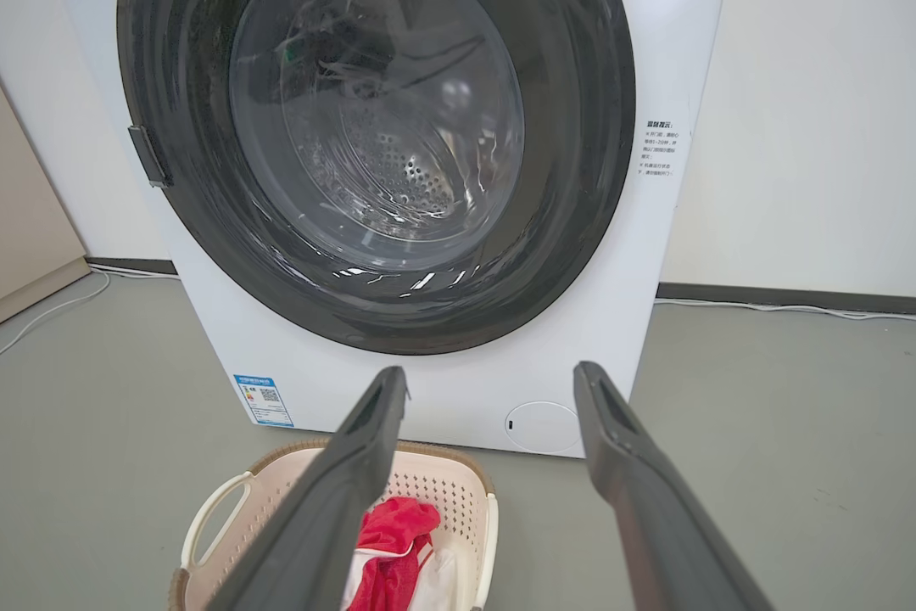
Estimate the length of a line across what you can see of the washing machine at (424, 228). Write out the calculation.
Actual size ≈ 58.6 cm
Edges: (160, 228), (669, 228)
Size in pixels = 669 − 160 = 509 px
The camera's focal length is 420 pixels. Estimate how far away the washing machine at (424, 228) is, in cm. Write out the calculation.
Distance from the camera = focal length × actual size ÷ size in pixels = 420 × 58.6 ÷ 509 = 48.4 cm
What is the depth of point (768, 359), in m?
0.792
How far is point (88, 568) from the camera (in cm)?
53.1
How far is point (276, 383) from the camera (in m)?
0.628
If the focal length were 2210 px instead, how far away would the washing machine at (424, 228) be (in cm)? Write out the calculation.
Distance from the camera = focal length × actual size ÷ size in pixels = 2210 × 58.6 ÷ 509 = 254.4 cm
